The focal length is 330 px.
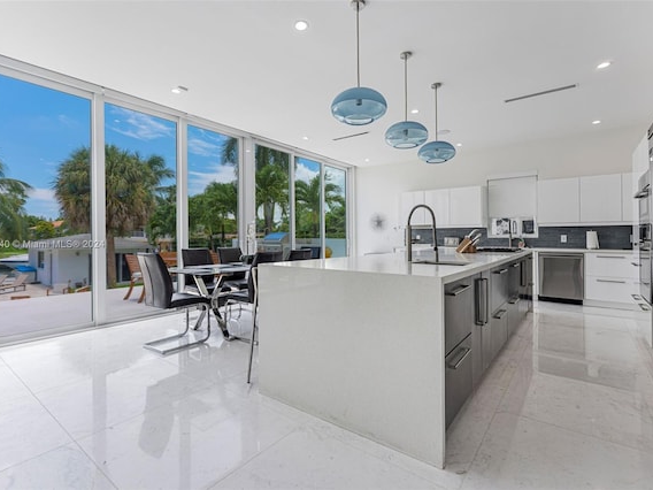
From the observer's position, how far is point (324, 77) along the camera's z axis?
139 inches

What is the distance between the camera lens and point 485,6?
2.46 meters

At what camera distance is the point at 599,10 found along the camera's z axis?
8.18 feet

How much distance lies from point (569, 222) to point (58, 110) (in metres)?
7.21

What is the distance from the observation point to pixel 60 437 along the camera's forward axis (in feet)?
5.62

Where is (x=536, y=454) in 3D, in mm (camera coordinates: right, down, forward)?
(988, 989, 1558)

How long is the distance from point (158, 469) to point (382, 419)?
1046 millimetres

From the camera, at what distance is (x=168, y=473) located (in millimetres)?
1440

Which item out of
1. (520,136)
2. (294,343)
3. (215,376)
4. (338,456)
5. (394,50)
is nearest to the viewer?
(338,456)

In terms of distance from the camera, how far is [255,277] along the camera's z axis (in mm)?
2730

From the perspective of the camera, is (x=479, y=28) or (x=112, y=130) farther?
(x=112, y=130)

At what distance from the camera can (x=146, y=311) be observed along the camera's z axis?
439 centimetres

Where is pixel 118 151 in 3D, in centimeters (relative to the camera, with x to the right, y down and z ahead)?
(-261, -118, 414)

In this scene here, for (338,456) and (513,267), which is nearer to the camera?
(338,456)

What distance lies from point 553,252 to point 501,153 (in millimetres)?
2149

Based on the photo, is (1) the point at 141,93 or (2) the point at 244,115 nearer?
(1) the point at 141,93

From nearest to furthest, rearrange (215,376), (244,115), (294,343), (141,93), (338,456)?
(338,456), (294,343), (215,376), (141,93), (244,115)

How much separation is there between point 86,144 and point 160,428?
11.7 feet

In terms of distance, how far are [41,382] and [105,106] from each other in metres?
3.21

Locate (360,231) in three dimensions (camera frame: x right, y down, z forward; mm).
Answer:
(852, -330, 8292)

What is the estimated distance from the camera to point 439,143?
328 cm

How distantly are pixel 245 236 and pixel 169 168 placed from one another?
1.53m

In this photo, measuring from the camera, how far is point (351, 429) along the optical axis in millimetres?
1738
